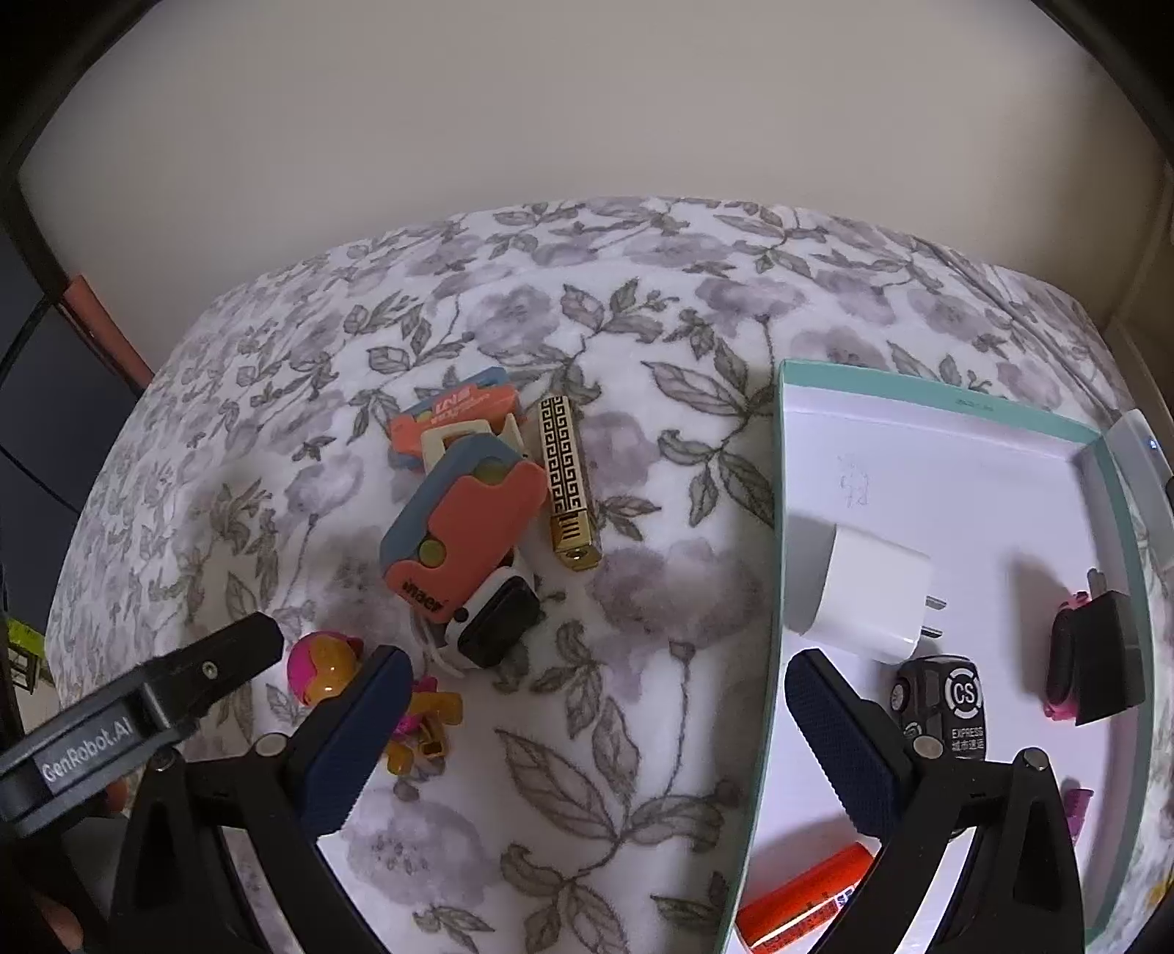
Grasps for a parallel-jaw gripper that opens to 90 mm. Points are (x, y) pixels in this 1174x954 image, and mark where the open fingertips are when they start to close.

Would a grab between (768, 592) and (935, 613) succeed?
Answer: No

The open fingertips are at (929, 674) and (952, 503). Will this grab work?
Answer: No

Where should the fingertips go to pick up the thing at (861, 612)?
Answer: [[843, 714], [865, 513]]

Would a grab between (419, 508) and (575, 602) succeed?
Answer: Yes

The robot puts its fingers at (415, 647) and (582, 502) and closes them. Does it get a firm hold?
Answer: Yes

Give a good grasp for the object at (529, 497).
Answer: [[406, 625], [558, 476]]

